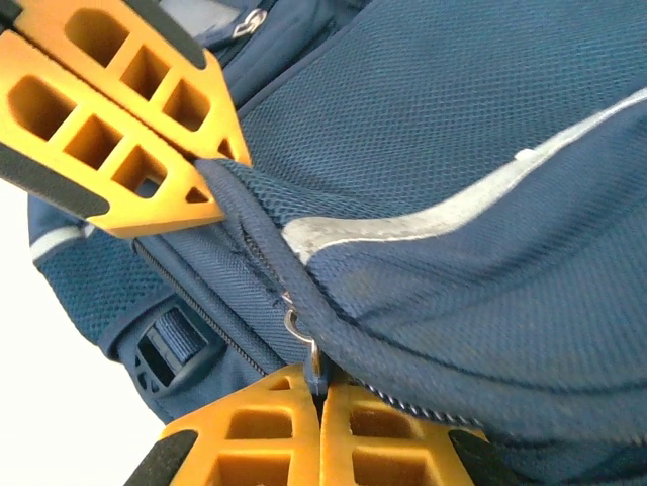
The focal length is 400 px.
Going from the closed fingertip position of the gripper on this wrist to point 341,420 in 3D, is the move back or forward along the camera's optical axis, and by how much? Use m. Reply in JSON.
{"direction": "back", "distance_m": 0.027}

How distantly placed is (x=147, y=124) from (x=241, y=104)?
0.068 metres

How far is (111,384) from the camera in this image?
0.211 m

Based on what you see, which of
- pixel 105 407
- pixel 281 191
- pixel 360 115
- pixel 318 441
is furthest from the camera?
pixel 105 407

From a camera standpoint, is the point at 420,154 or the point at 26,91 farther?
the point at 420,154

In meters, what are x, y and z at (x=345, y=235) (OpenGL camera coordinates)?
(0.005, 0.001, -0.083)

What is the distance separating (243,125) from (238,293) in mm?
64

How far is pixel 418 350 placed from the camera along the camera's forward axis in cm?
6.2

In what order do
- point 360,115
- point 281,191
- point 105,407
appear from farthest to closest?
point 105,407 > point 360,115 > point 281,191

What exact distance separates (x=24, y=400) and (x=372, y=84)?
24.5cm

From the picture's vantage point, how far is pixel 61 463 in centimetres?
19.8

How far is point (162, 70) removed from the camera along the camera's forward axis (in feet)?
0.324

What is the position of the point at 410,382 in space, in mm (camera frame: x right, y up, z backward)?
(14, -21, -60)

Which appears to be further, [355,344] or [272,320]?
[272,320]

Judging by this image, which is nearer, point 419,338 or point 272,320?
point 419,338

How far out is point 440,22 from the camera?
138 millimetres

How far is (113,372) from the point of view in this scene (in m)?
0.214

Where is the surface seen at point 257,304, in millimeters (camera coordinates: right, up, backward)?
(-19, -18, -116)

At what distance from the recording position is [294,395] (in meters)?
0.075

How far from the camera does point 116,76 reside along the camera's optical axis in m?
0.089

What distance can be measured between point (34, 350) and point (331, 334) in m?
0.242

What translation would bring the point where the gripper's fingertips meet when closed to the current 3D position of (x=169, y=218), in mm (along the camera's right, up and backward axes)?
(-39, 40, -6)

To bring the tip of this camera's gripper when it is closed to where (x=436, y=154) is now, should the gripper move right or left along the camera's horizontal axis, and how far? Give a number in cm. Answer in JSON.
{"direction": "right", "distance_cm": 3.3}

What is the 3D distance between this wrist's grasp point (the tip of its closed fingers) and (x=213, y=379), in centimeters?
8.2

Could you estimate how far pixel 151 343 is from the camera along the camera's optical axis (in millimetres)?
165

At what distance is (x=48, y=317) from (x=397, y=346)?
252 millimetres
